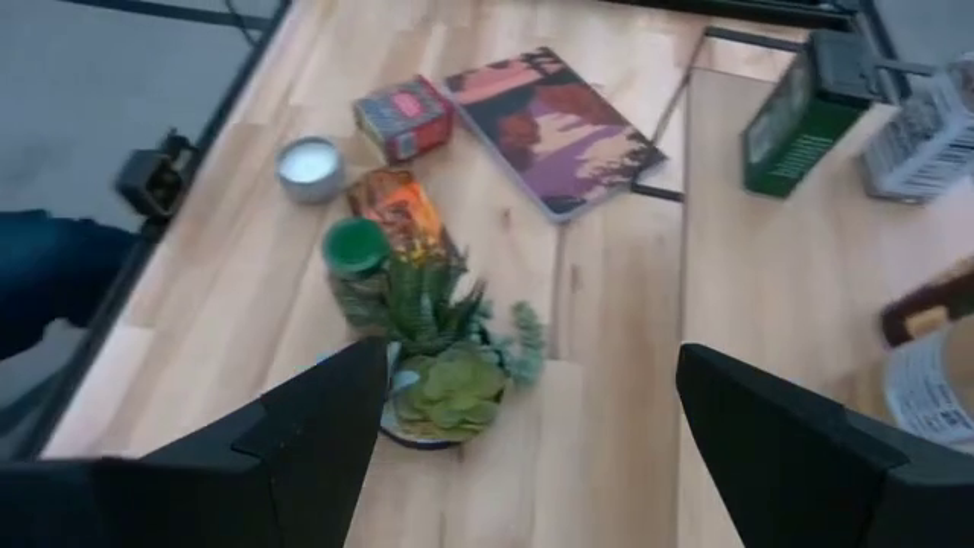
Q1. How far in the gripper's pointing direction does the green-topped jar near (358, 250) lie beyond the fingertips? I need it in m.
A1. roughly 0.220 m

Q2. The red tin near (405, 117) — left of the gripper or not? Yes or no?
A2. yes

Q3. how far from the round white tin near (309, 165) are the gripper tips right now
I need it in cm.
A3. roughly 41.5 cm

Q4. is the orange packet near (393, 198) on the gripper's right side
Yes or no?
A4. no

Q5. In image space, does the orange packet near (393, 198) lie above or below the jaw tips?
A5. above

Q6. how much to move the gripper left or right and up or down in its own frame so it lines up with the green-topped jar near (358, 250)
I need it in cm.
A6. 9.9 cm left, 4.3 cm down

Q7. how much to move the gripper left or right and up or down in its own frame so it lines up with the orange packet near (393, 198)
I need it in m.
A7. 0.101 m left, 0.037 m down

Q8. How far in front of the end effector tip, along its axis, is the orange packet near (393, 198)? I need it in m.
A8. roughly 0.359 m

